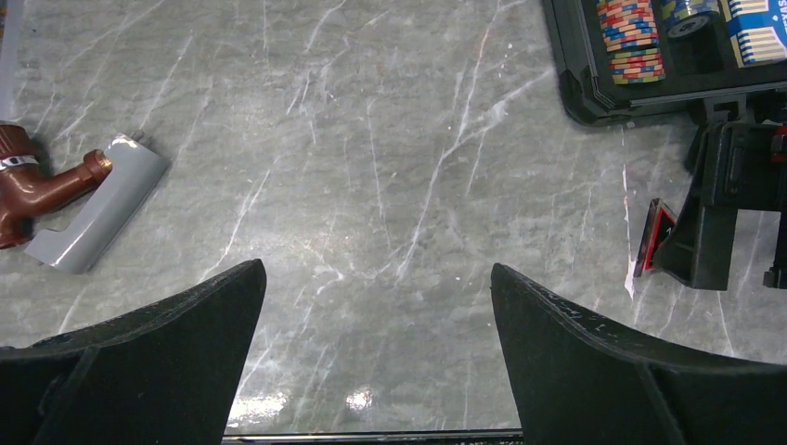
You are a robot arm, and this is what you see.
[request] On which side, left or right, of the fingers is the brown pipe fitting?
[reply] Left
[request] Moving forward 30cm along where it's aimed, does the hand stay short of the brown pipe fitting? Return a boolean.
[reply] False
